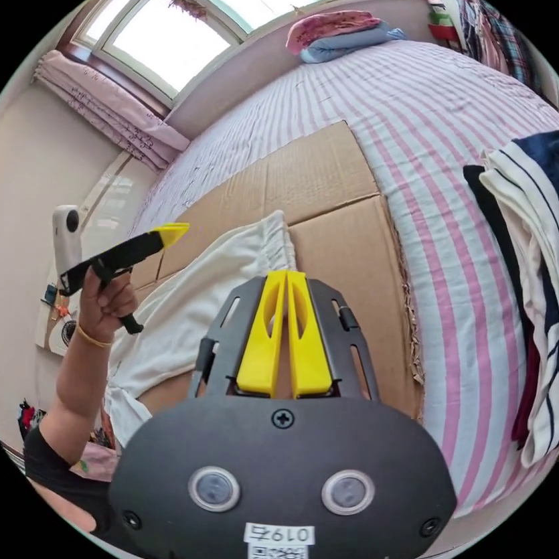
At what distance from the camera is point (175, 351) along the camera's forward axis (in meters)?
0.330

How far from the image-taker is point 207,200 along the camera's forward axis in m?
0.547

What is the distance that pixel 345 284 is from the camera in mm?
216

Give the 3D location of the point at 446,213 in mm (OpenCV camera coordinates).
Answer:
(218, -83, 175)

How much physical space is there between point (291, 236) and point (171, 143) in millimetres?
2116

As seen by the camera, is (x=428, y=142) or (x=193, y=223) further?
(x=193, y=223)

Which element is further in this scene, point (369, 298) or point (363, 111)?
point (363, 111)

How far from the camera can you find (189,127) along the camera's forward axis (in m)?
1.419

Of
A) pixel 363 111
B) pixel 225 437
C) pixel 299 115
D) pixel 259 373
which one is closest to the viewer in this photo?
pixel 225 437

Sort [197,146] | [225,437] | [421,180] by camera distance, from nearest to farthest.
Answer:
1. [225,437]
2. [421,180]
3. [197,146]

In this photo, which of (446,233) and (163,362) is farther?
(163,362)

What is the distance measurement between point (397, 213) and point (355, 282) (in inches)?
4.74

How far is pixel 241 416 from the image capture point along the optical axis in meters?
0.046

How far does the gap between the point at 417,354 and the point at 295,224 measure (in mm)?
247

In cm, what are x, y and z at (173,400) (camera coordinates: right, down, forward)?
(-23.9, 27.2, 33.1)

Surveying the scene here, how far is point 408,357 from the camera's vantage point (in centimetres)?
14.9

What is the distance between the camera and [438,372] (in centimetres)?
13.8

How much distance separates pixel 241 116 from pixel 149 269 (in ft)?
3.542

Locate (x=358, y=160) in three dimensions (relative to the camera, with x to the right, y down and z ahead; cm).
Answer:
(13.5, -20.3, 26.5)

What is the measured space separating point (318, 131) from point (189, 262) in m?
0.468

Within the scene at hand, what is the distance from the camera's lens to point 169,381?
1.162ft

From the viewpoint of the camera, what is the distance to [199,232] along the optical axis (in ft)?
1.622

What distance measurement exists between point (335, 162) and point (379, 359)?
321 millimetres
